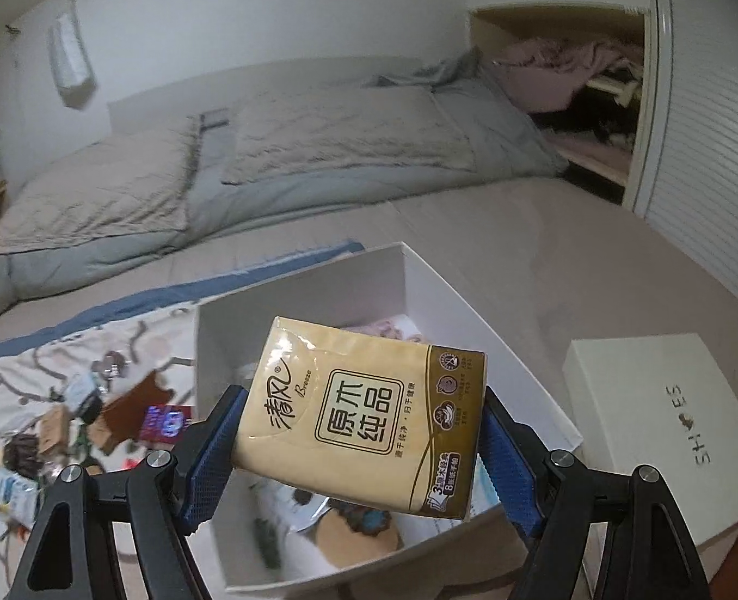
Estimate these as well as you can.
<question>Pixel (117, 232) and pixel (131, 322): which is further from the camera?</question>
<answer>pixel (117, 232)</answer>
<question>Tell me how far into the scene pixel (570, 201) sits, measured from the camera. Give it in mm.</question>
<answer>around 774 millimeters</answer>
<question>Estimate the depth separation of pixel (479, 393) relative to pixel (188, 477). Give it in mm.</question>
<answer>around 32 millimeters</answer>
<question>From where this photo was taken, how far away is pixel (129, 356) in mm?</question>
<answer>around 406 millimeters</answer>
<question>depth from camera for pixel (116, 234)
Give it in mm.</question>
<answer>around 639 millimeters</answer>
